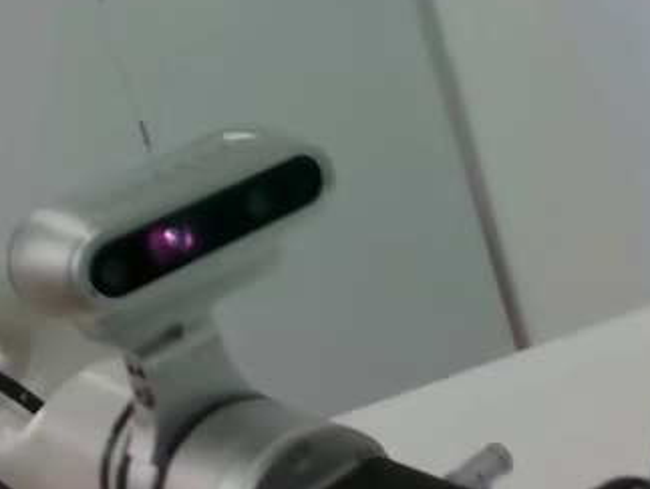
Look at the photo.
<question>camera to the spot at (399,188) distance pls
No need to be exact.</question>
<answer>133 cm</answer>
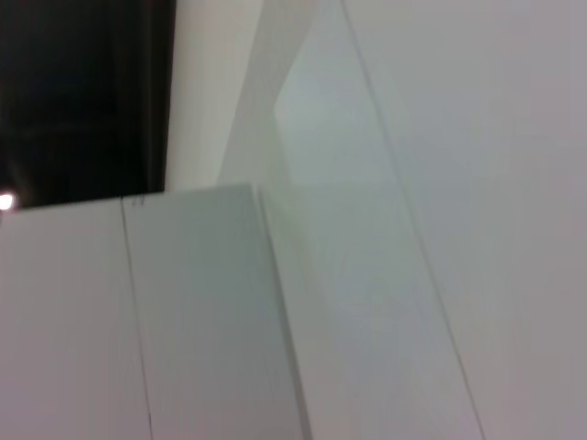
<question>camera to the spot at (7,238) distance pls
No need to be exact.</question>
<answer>130 cm</answer>
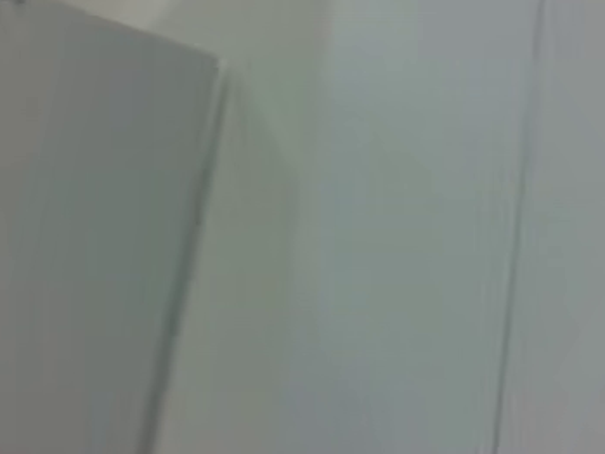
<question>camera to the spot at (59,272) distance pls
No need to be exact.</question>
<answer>135 cm</answer>
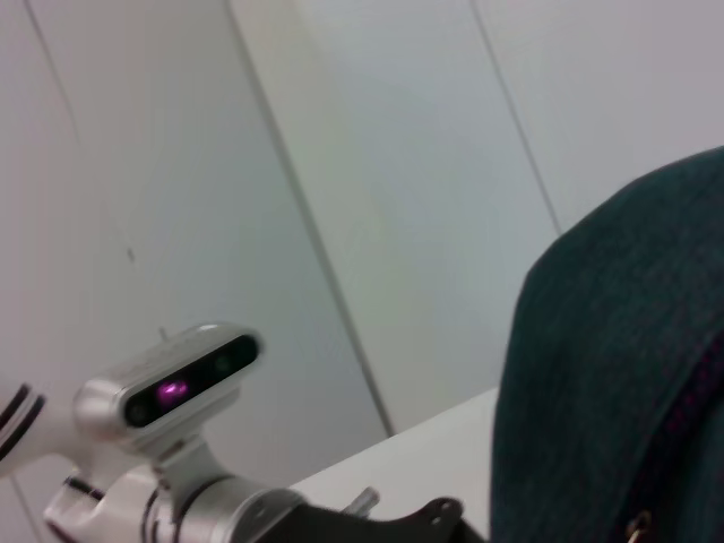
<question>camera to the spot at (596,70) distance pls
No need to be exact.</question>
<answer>55 cm</answer>
